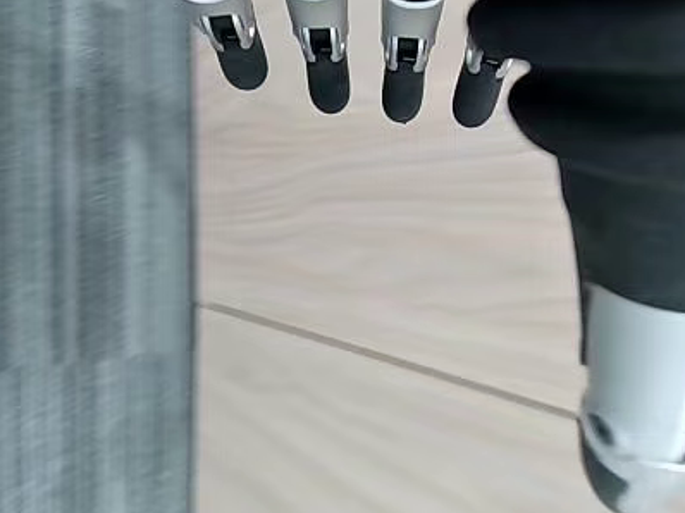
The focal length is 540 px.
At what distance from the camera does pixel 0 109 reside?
54.9cm

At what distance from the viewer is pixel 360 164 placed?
0.442m

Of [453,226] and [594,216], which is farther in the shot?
[453,226]

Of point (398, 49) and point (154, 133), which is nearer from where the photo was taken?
point (398, 49)

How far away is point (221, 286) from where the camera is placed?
0.608 meters

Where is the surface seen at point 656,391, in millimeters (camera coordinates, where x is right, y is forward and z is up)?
(38, 65, -16)

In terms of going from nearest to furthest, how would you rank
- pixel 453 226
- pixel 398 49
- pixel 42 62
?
pixel 398 49, pixel 453 226, pixel 42 62

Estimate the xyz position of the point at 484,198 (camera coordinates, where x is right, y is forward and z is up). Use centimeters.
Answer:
(9.4, 35.1, 3.9)

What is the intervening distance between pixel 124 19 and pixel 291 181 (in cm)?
29.1

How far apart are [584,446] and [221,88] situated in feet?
1.984

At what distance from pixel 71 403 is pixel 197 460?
151 mm

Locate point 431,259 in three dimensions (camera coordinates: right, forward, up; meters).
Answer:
(0.064, 0.386, -0.001)

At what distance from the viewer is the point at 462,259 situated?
36.5 cm

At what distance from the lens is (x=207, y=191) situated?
634 millimetres

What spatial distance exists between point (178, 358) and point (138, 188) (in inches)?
8.22

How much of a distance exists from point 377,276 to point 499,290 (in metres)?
0.110

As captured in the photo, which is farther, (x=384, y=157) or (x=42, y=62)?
(x=42, y=62)

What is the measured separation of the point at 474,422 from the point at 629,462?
30.3 centimetres

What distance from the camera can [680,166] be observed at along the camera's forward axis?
0.165 feet

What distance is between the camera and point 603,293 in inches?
2.55

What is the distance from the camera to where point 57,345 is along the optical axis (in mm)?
589

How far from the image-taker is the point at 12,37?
0.552m

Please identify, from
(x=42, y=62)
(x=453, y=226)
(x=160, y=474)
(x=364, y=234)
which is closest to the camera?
(x=453, y=226)
